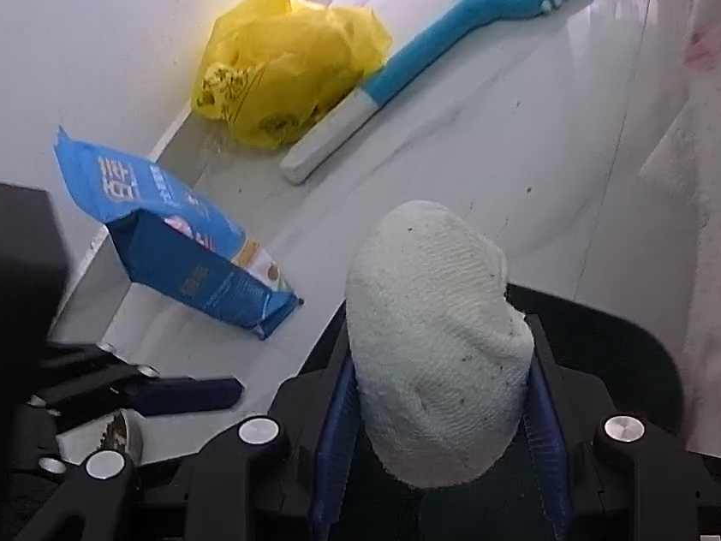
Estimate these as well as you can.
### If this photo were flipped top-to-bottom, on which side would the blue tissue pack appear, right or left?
left

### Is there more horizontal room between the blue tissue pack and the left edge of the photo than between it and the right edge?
no

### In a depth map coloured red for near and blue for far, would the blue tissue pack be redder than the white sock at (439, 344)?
no

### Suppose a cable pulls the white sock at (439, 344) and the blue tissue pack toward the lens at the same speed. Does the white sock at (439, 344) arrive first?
yes

